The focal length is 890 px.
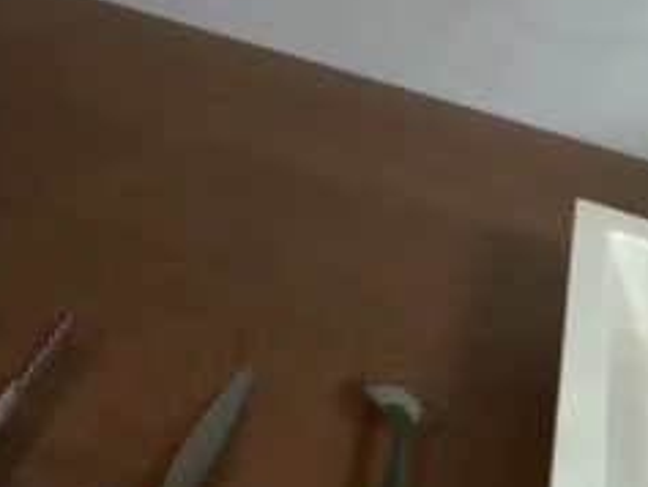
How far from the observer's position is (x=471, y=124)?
590mm

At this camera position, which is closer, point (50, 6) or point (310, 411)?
point (310, 411)

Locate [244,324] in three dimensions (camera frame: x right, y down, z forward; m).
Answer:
(-0.032, 0.034, 0.385)

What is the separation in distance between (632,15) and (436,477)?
1.187ft

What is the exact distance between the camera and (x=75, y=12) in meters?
0.622

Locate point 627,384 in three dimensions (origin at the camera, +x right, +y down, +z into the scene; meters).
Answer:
(0.137, 0.064, 0.388)

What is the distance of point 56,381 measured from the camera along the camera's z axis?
1.123 ft

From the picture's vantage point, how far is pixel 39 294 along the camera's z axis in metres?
0.382

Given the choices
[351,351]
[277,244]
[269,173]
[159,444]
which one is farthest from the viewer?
[269,173]

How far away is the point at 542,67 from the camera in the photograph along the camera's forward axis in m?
0.587

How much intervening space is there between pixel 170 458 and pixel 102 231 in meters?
0.140

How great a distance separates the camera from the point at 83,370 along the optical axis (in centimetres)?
35.0

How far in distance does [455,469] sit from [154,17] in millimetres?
423

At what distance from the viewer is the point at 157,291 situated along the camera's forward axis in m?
0.395

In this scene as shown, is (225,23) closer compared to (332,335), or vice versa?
(332,335)

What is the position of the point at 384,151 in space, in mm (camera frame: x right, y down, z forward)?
(38, -55, 538)

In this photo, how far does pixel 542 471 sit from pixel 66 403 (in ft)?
0.587

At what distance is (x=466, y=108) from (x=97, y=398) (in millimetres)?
359

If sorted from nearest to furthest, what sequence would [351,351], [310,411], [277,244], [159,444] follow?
[159,444] → [310,411] → [351,351] → [277,244]

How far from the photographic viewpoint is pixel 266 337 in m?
0.381

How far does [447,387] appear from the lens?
37.3cm

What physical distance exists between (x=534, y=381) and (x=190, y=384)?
14.6 centimetres

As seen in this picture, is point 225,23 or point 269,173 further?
point 225,23
